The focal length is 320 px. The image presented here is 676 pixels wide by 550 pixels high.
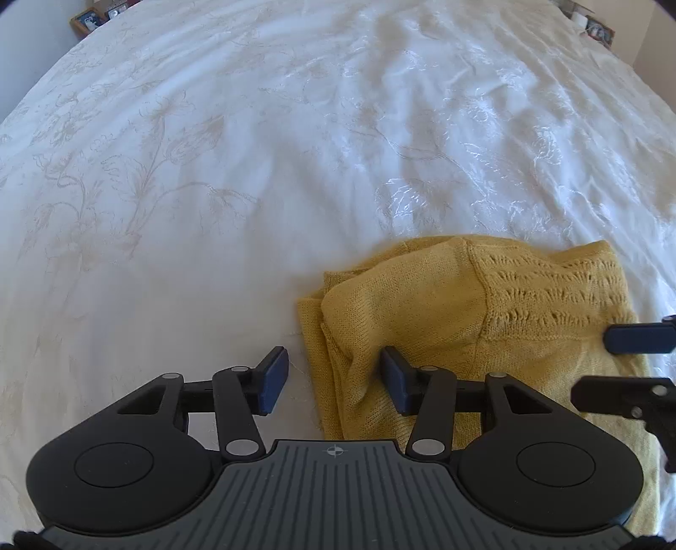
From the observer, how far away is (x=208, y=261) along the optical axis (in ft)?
0.536

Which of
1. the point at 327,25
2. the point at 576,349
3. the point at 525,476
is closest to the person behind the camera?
the point at 525,476

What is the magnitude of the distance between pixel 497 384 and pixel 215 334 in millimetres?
125

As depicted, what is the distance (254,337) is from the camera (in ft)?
0.475

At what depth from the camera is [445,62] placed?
0.898ft

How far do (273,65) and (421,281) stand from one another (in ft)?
0.864

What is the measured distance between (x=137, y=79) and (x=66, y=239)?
24.0 cm

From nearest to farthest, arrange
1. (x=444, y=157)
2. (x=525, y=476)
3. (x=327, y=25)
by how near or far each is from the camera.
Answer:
1. (x=525, y=476)
2. (x=444, y=157)
3. (x=327, y=25)

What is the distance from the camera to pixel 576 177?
0.214 meters

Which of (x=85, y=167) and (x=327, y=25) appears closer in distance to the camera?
(x=85, y=167)

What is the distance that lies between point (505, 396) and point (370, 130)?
0.188 m

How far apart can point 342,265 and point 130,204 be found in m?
0.154

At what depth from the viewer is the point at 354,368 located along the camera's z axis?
0.129 metres

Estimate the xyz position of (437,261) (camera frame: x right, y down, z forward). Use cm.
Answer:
(5.1, -1.2, 15.0)

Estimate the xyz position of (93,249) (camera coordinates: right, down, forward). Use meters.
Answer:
(-0.163, -0.024, 0.165)

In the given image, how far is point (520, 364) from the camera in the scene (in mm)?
129

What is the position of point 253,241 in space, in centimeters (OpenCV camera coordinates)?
(-4.5, -2.4, 16.8)

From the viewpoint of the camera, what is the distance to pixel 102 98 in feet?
0.825

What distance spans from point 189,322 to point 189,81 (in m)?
0.260

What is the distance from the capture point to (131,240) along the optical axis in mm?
168

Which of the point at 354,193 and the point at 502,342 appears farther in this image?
the point at 354,193

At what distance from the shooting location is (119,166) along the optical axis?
0.640 feet

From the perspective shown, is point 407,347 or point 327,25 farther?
point 327,25
